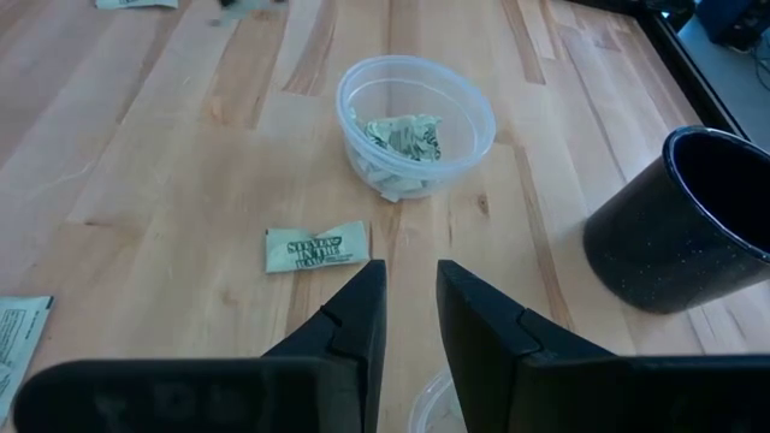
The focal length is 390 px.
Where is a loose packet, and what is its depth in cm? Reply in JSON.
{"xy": [315, 245], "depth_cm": 23.6}
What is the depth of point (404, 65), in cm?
27.8
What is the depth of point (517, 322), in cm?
6.9
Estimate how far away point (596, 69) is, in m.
0.437
